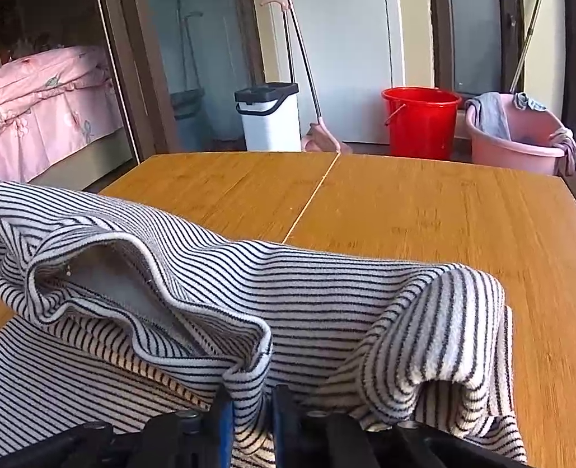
Measured from the camera, the point at (116,164) sits behind the point at (434,229) by 1.63 m.
Measured from the camera, the farther of the point at (547,391) and the point at (444,6) is the point at (444,6).
In this image, the depth of the point at (538,237) is roughly 0.31 m.
Between the point at (3,131) and the point at (348,131), the one that lies farther from the camera is the point at (348,131).
The point at (444,6) and the point at (3,131) sit about 1.90 m from each other.
The point at (434,229) and the point at (538,237) are 0.09 m apart.
